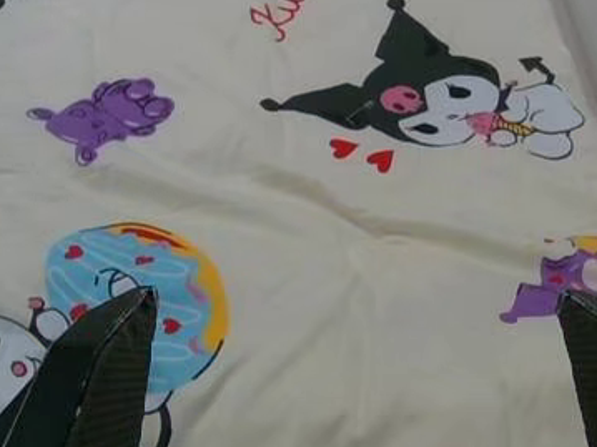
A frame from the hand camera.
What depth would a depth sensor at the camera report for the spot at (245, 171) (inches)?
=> around 21.2 in
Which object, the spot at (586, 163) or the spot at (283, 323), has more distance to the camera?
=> the spot at (586, 163)
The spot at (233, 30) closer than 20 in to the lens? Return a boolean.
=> false
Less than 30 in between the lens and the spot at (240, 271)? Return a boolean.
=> true
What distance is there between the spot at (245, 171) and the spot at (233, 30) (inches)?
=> around 6.9 in
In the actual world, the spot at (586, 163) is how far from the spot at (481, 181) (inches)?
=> around 3.6 in
